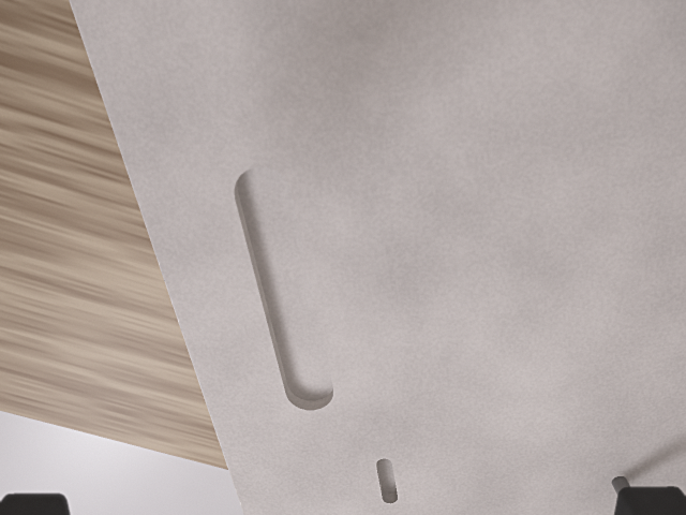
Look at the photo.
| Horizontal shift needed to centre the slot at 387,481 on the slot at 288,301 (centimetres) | 6.3cm |
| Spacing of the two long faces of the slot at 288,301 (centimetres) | 1.3cm |
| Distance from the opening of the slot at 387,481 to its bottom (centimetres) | 0.4cm |
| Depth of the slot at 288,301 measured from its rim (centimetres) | 0.4cm |
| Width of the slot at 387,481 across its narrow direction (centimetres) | 0.4cm |
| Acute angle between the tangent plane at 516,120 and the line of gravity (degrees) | 90 degrees |
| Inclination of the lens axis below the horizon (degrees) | 65 degrees |
